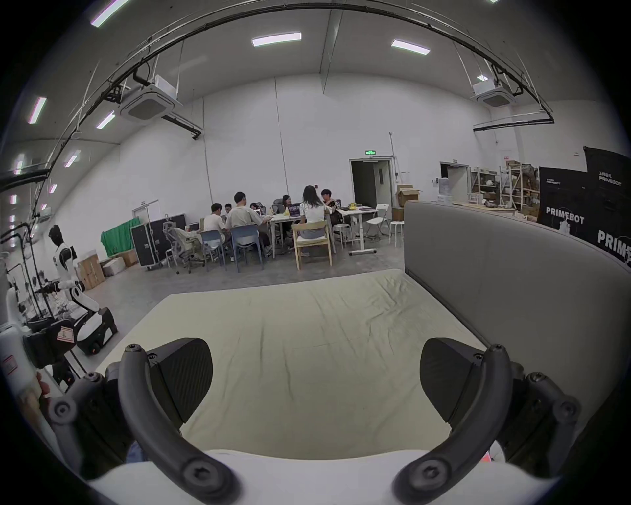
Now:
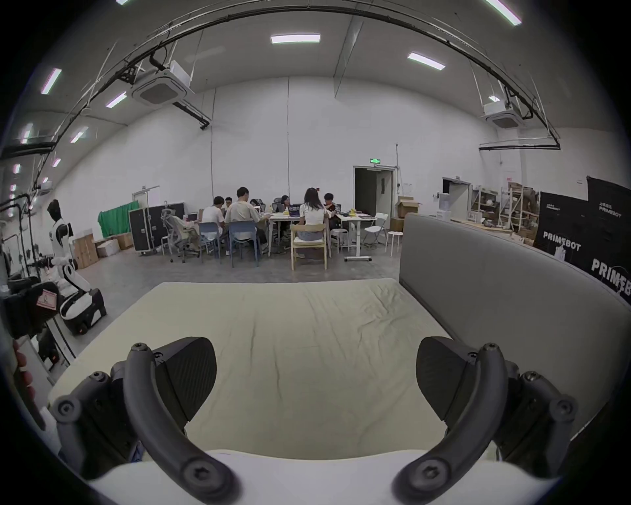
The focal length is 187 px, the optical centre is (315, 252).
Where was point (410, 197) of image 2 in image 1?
[409, 185]
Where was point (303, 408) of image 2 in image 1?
[316, 407]
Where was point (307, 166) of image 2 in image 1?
[303, 165]
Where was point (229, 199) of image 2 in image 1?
[228, 206]
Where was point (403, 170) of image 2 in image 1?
[399, 158]
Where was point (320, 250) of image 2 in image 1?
[324, 247]
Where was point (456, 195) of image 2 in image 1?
[456, 178]
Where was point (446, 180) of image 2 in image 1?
[443, 165]
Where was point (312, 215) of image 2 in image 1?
[313, 213]
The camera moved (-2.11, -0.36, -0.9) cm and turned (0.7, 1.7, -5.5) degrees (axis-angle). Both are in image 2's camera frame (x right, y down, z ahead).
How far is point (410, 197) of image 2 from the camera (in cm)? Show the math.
Same point in image 1: (409, 185)
Lens distortion: too large to triangulate
Depth by eye: about 591.1 cm
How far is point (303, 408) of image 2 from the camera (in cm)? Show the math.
Same point in image 1: (316, 407)
Lens distortion: too large to triangulate
Depth by eye: about 46.0 cm
